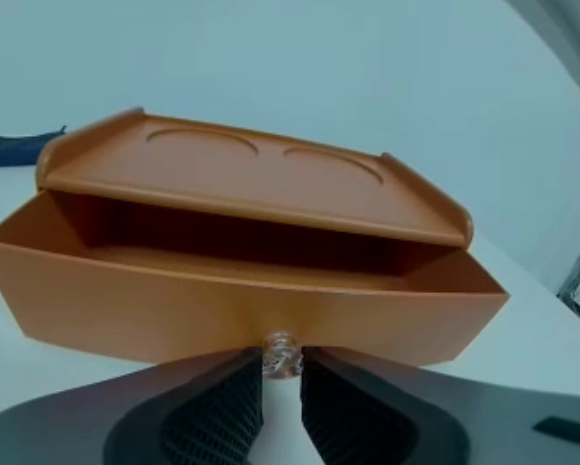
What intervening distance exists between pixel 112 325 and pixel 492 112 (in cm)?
69.6

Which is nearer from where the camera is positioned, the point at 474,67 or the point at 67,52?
the point at 67,52

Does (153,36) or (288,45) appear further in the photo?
(288,45)

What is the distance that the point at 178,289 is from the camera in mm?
100

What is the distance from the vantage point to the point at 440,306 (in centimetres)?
12.0

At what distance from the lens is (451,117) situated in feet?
1.81

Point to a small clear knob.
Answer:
[281,350]

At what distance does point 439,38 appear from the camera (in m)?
0.46

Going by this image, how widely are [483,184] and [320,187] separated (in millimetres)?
553

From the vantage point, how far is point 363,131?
1.845 ft

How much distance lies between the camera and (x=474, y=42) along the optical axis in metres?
0.47

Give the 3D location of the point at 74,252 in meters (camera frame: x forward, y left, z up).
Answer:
(0.133, 0.126, -0.013)

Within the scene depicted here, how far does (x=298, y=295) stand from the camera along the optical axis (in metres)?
0.11

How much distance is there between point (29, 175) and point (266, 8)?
18.40 inches

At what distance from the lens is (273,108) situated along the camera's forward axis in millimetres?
516

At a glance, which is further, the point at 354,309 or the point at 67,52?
the point at 67,52

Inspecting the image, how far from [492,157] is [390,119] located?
0.794ft

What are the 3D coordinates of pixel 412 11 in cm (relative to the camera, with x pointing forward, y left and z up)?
(42.0, -25.0, 43.8)
